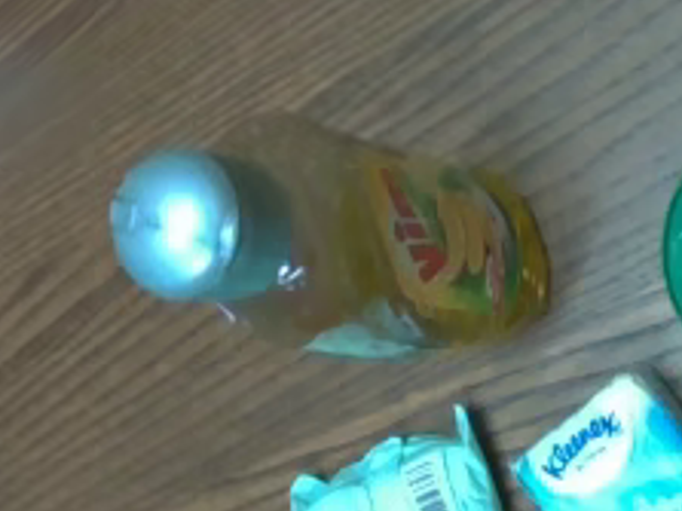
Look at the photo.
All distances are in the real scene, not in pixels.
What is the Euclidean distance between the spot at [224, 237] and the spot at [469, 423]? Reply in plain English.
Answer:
They're about 0.158 metres apart.
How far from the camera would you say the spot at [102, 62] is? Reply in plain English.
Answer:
0.443 metres from the camera.
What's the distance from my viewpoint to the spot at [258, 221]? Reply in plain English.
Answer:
Maybe 0.208 metres.
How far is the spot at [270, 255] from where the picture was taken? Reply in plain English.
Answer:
Roughly 0.213 metres from the viewpoint.
